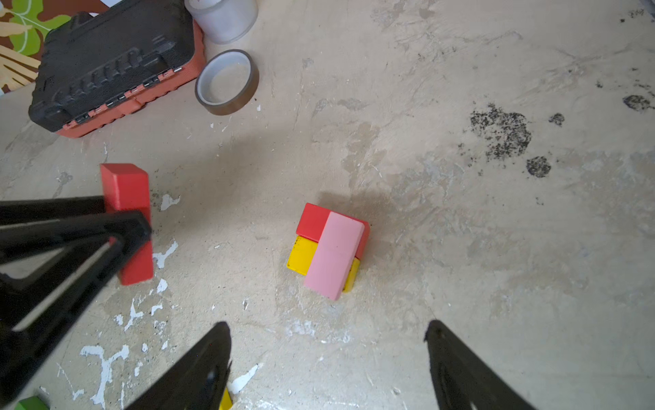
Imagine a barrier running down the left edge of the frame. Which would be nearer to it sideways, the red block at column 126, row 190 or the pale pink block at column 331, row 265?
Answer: the red block
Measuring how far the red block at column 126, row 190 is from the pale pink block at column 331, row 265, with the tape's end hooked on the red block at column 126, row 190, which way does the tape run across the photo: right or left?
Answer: right
